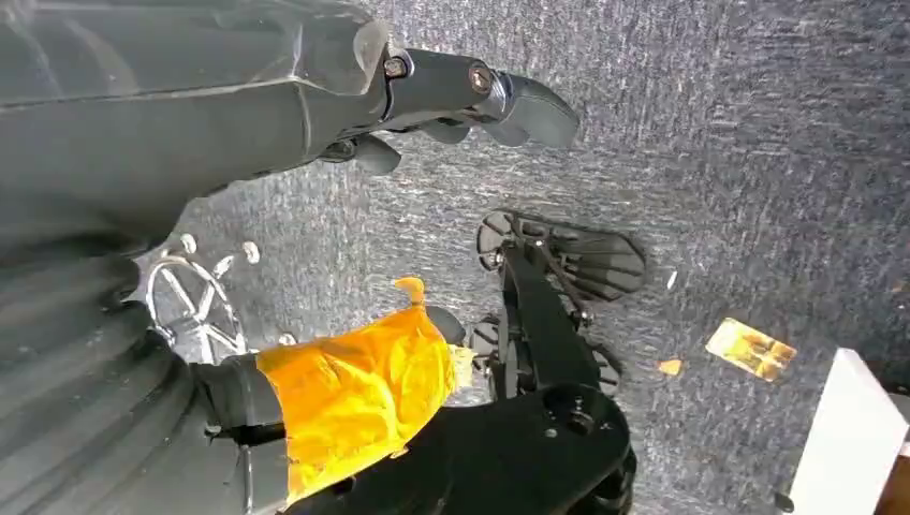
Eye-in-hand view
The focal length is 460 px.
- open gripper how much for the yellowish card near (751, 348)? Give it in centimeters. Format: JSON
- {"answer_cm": 5}
